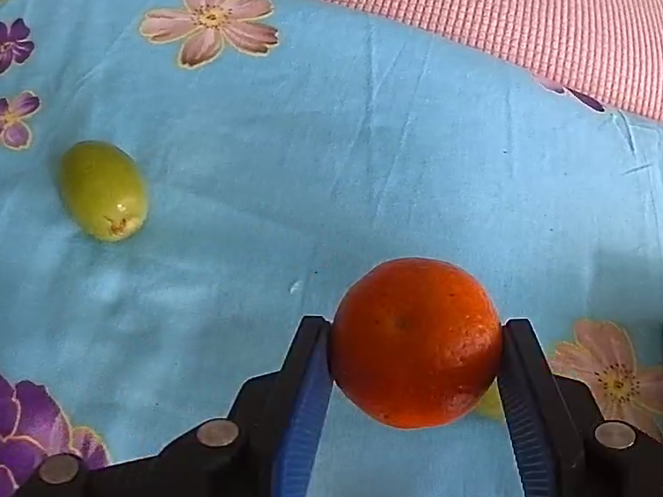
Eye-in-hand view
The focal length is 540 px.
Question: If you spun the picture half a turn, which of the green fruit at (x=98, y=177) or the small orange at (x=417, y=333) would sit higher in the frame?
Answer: The small orange

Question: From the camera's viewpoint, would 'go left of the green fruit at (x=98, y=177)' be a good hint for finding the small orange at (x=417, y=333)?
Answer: No

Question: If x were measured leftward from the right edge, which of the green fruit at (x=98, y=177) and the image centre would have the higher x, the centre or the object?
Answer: The object

